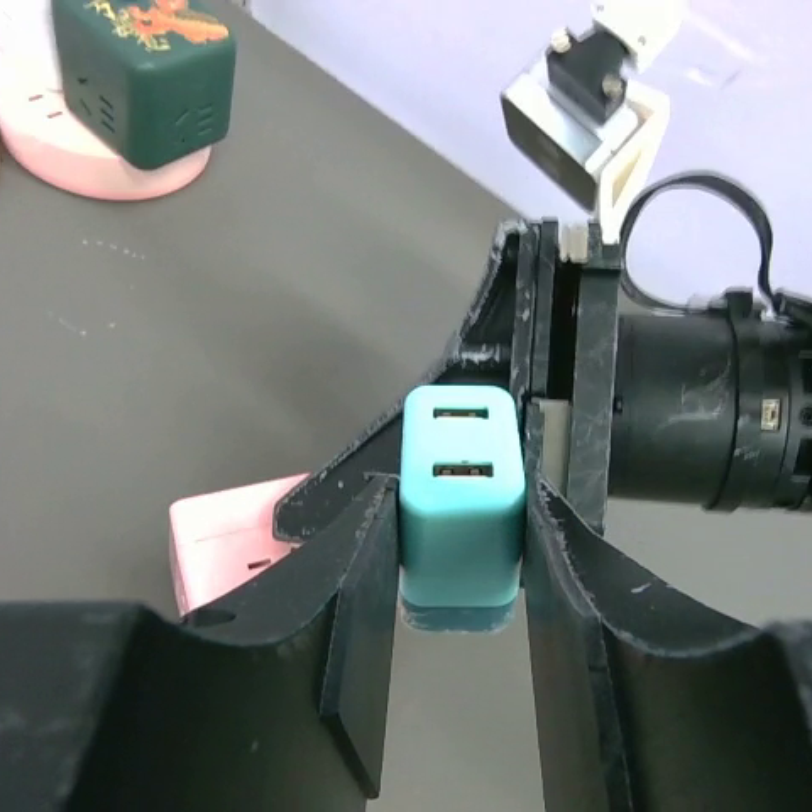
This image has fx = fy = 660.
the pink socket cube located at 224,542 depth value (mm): 211
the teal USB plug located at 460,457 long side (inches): 2
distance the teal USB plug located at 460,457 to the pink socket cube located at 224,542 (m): 0.11
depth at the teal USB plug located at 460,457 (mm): 131
